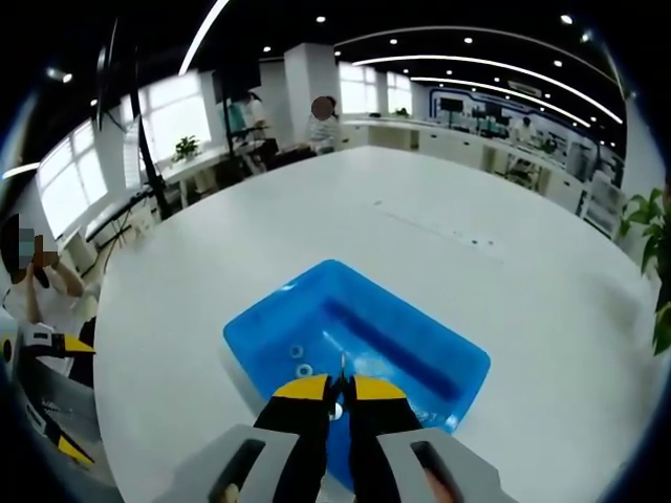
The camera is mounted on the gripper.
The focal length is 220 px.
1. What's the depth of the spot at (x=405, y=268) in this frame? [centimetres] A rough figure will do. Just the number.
27
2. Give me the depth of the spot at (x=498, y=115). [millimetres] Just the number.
2978
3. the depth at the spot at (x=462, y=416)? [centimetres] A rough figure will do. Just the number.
9
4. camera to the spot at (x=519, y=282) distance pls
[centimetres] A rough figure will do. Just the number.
23
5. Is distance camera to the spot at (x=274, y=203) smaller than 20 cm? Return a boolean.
false
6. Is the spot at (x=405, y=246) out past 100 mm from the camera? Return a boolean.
true
